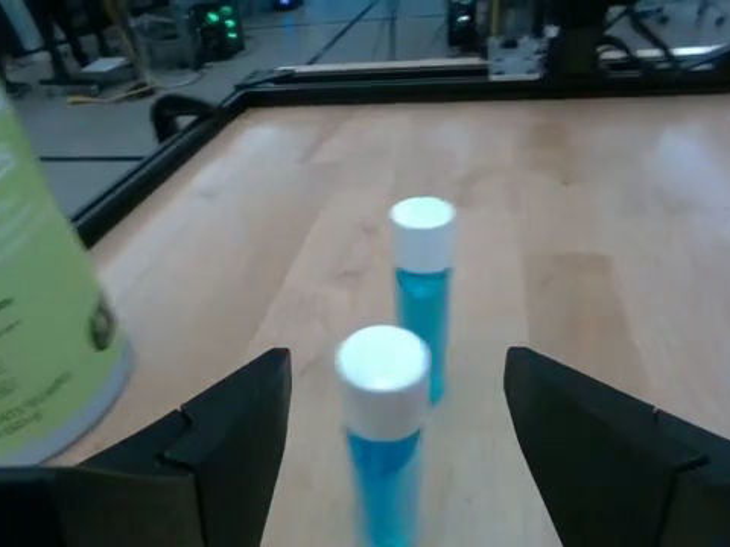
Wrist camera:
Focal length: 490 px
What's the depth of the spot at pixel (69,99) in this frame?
Close to 397.9 cm.

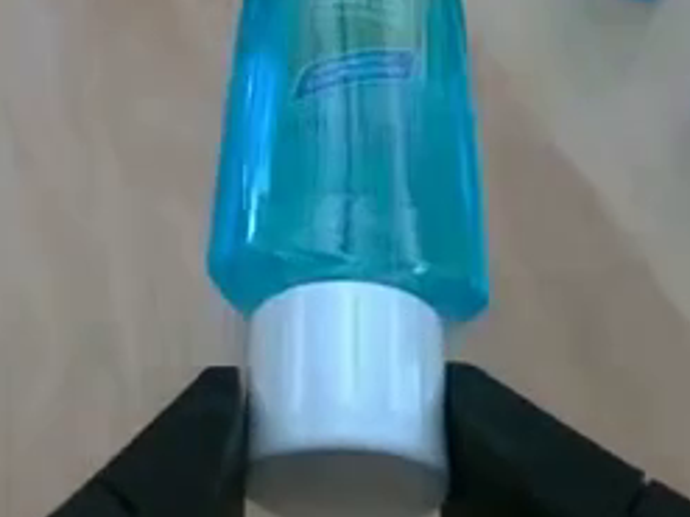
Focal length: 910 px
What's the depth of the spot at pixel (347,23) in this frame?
Close to 11.5 cm.

